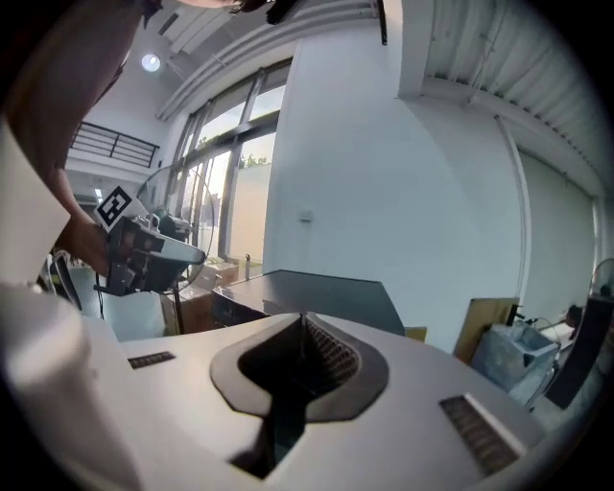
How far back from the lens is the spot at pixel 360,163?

0.99 m

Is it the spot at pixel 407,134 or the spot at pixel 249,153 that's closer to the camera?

The spot at pixel 407,134

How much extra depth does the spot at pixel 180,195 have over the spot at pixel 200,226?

0.32 m

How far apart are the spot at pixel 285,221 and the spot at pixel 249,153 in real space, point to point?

1.39 m

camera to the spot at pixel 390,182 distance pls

0.93 m

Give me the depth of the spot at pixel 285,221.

1.20 m

